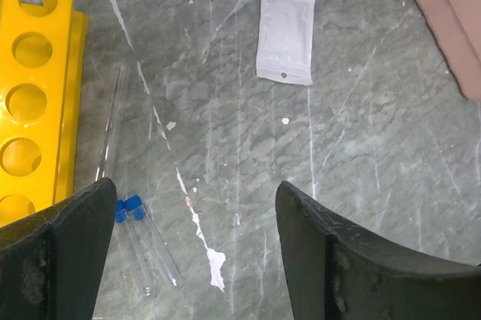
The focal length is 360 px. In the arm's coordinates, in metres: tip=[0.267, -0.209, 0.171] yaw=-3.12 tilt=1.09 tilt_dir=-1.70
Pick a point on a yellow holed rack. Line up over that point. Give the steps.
Yellow holed rack: pixel (16, 159)
Going straight down, the gripper lands at: (149, 198)
Gap right in the image ≈ -0.086 m
Gap up in the image ≈ 0.017 m
Image right, in the arm's axes = (cos(yaw), sin(yaw)) = (cos(-3.12), sin(-3.12)) = (-1.000, -0.022)
Image up, in the arm's axes = (-sin(yaw), cos(yaw)) = (0.022, -1.000)
Move = gap right × image right + gap up × image up = -0.086 × (-1.000, -0.022) + 0.017 × (0.022, -1.000) = (0.086, -0.015) m
Goal = tip + move = (0.267, -0.209) + (0.086, -0.015) = (0.353, -0.224) m
Distance to move = √(0.086² + (-0.015)²) = 0.087 m
Lined up before moving (within 0.02 m)? 0.087 ≥ 0.02, so no
